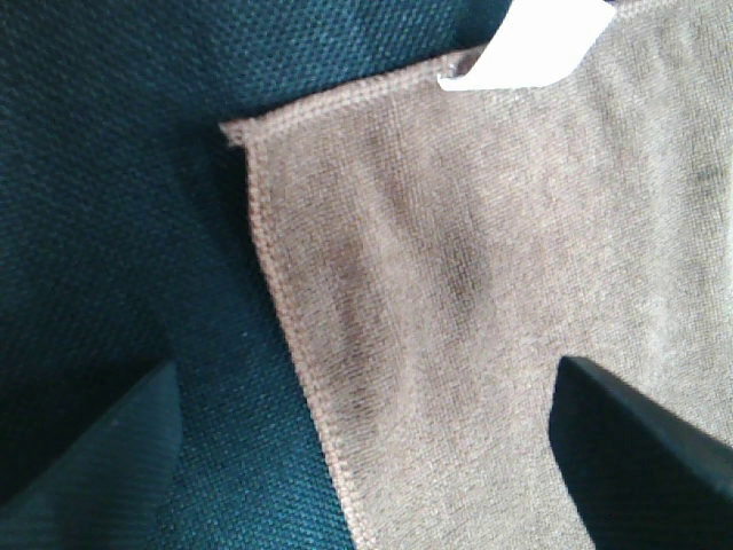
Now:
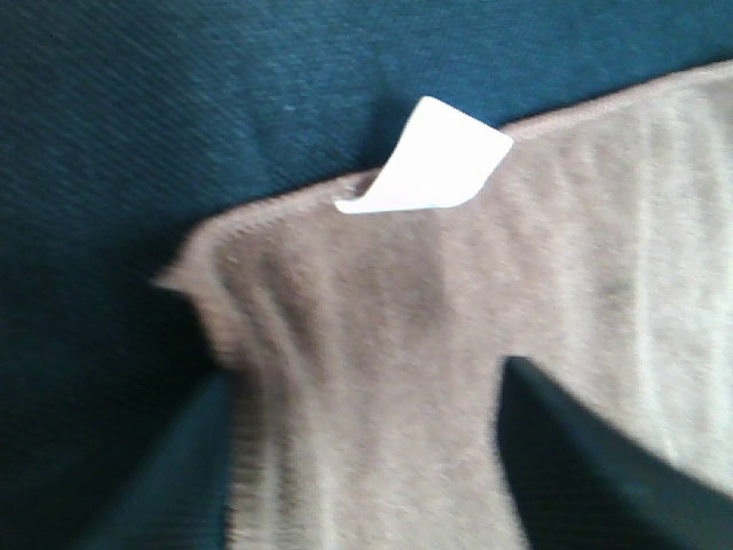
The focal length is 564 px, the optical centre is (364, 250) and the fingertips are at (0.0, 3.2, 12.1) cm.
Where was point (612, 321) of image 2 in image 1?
[702, 207]
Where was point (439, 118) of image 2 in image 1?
out of view
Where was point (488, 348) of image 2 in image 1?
[577, 230]
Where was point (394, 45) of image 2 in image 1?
out of view
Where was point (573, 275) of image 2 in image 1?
[665, 161]
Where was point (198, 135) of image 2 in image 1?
[308, 16]
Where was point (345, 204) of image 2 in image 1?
[447, 83]
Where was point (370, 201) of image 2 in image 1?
[471, 79]
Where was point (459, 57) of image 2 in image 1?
out of view
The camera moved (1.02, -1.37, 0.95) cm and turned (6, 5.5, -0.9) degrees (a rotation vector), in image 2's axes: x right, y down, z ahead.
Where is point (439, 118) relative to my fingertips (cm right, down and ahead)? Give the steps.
Same point in image 1: out of view, so can't triangulate
Depth ≈ 12.4 cm
Right of the camera = (x - centre x) * depth / focal length = (439 - 364) * 12.4 / 564 = 1.6 cm
Down from the camera = (y - centre y) * depth / focal length = (118 - 250) * 12.4 / 564 = -2.9 cm
From the fingertips = (right, down, depth) - fingertips = (1.6, -2.9, 12.4) - (0.0, 3.2, 12.1) = (1.6, -6.1, 0.3) cm
Between the fingers? no
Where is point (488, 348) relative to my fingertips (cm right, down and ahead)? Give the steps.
Same point in image 1: (577, 230)
Lens distortion: small
With the camera's turn undone = (577, 230) rotated by (-6, -5.5, 0.9) degrees = (517, 292)
Shift in y = 292 - 348 = -56 px
Pixels from centre = 292 - 250 = 42 px
Depth = (focal length * move down - pixels from centre * move ahead) / shift = (564 * (-1.37) - 42 * 0.95) / (-56) = (-772.68 - 39.9) / (-56) = -812.58 / (-56) = 14.5 cm
Right of the camera = (x - centre x) * depth / focal length = (488 - 364) * 14.5 / 564 = 3.2 cm
Down from the camera = (y - centre y) * depth / focal length = (348 - 250) * 14.5 / 564 = 2.5 cm
From the fingertips = (right, down, depth) - fingertips = (3.2, 2.5, 14.5) - (0.0, 3.2, 12.1) = (3.2, -0.7, 2.4) cm
Between the fingers? no
